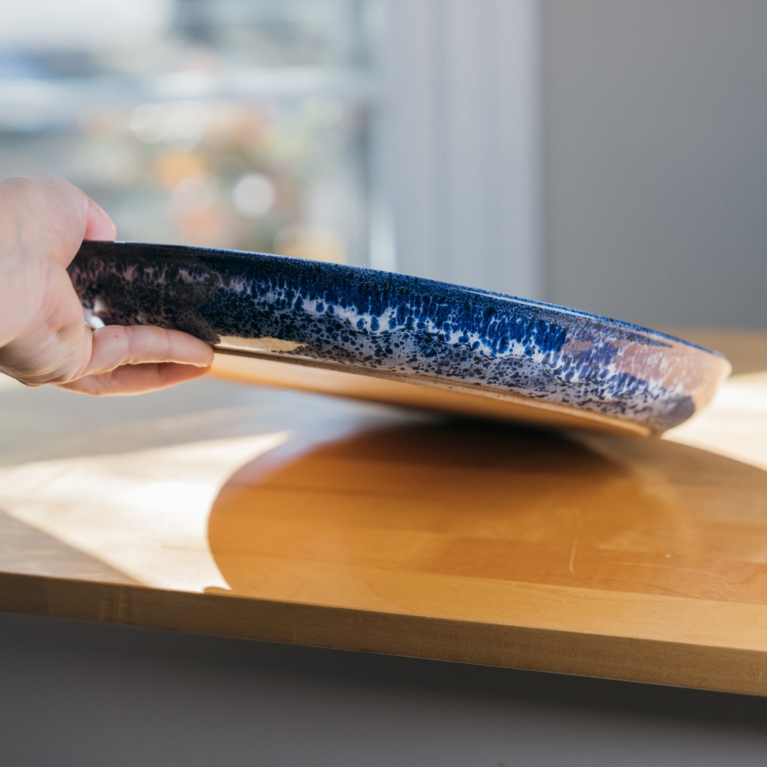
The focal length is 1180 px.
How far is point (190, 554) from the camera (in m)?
0.60
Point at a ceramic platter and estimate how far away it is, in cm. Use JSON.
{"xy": [401, 339], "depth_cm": 56.1}
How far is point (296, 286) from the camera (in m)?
0.56
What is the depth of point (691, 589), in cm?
56.1
